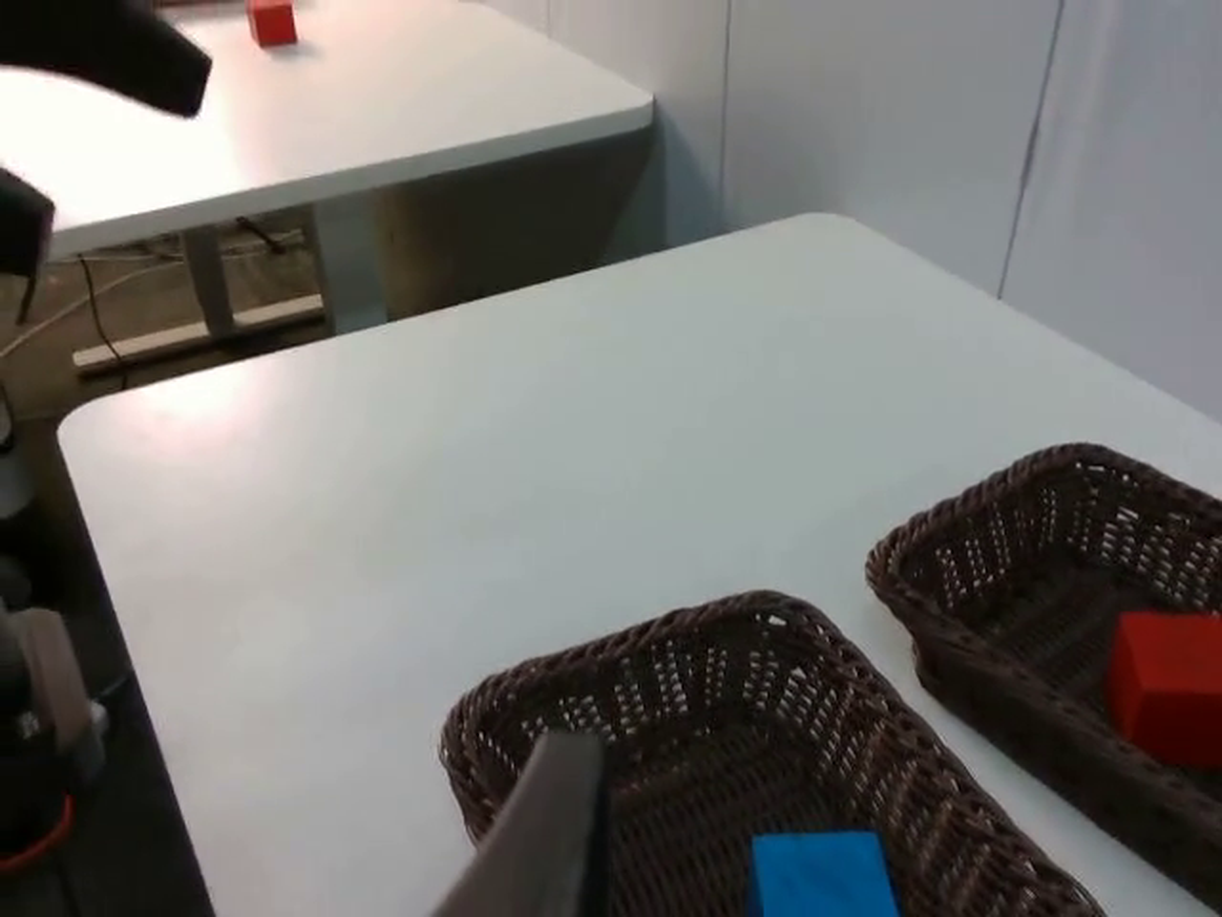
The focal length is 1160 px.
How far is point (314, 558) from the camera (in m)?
0.68
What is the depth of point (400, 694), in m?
0.60
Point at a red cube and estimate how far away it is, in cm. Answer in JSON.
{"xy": [1165, 679], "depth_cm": 51.2}
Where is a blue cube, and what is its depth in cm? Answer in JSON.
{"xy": [829, 874], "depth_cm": 43.9}
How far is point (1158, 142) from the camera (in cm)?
77.1
